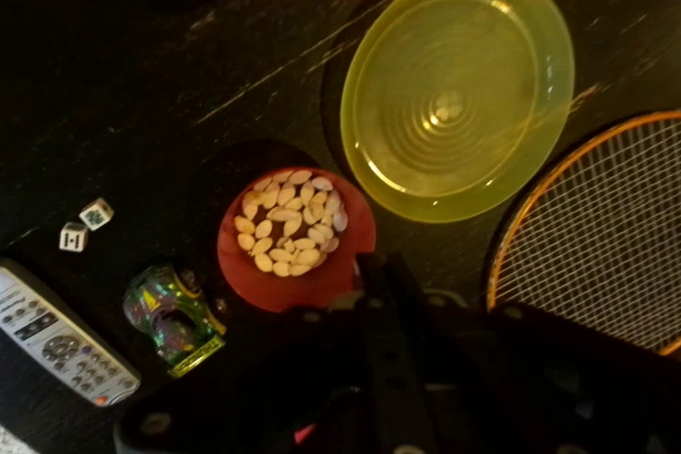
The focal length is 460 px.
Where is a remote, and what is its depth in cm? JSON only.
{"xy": [27, 309], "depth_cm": 35.3}
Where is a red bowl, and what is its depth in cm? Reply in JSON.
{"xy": [271, 292], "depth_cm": 37.8}
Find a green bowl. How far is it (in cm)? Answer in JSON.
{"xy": [459, 89], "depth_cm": 36.1}
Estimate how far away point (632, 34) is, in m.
0.365
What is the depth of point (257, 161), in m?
0.359
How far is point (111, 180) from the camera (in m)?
0.348
